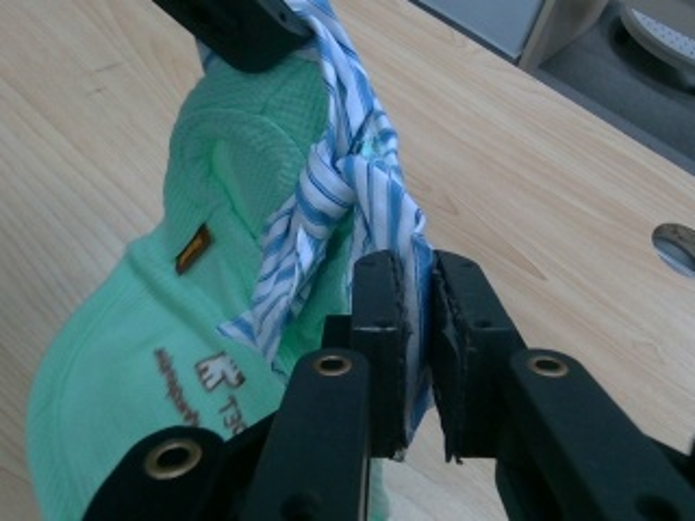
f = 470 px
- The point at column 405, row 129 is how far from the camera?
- The camera is 359 mm from the point at column 405, row 129.
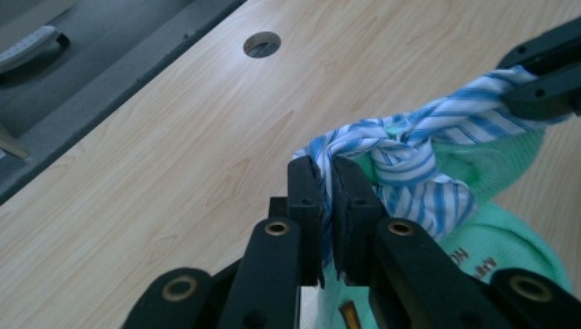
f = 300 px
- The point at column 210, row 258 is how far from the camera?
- The camera is 258 mm from the point at column 210, row 258.
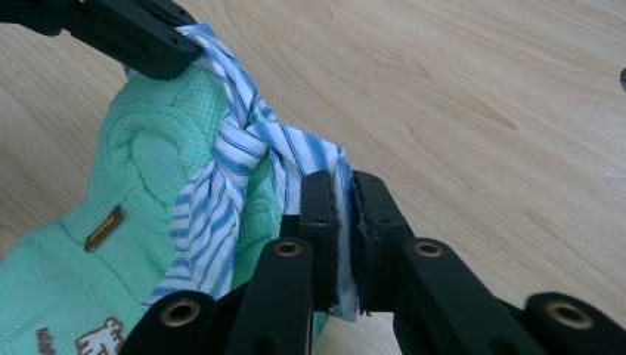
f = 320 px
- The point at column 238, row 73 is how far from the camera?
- The camera is 121 mm from the point at column 238, row 73.
